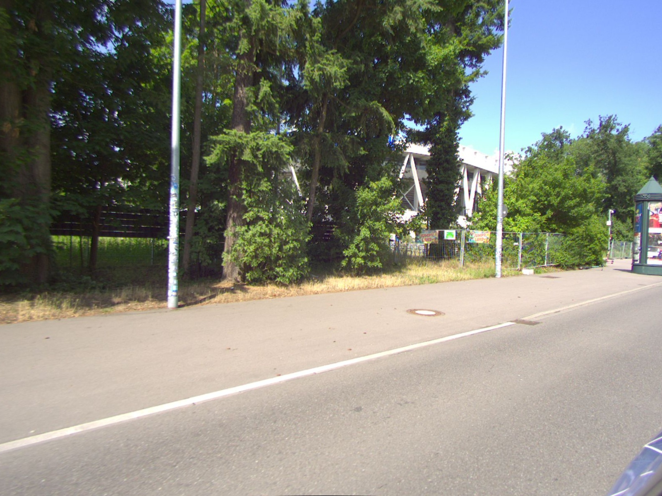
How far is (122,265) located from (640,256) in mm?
26474

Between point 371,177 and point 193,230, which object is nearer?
point 193,230

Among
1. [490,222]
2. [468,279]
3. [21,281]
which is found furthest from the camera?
[490,222]

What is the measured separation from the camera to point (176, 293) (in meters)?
9.91

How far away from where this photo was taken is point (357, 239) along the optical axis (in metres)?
14.5

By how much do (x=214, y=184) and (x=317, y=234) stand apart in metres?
6.48

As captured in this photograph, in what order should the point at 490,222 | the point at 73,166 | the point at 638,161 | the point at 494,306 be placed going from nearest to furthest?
the point at 494,306 < the point at 73,166 < the point at 490,222 < the point at 638,161

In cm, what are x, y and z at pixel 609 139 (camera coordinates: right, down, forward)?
(3788, -1427, 5594)

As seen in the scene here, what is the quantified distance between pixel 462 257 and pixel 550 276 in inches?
164

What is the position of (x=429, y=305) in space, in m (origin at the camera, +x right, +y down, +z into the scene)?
(2.40, 1.35, 10.04)

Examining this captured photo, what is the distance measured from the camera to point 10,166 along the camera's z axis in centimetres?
822

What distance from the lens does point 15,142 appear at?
8591 millimetres

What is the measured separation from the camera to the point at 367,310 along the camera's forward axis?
9152mm

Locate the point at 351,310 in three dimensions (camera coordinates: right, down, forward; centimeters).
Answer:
(45, 133, 911)

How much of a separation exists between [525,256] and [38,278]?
21.2 meters

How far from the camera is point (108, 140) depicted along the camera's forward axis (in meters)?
10.0

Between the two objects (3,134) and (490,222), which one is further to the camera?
(490,222)

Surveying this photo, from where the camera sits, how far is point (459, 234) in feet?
69.8

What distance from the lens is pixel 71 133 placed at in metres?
10.2

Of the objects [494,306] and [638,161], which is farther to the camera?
[638,161]

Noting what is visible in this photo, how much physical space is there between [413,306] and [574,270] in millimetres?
17873

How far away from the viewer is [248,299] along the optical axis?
9991 millimetres

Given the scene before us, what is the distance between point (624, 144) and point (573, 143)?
11520 mm
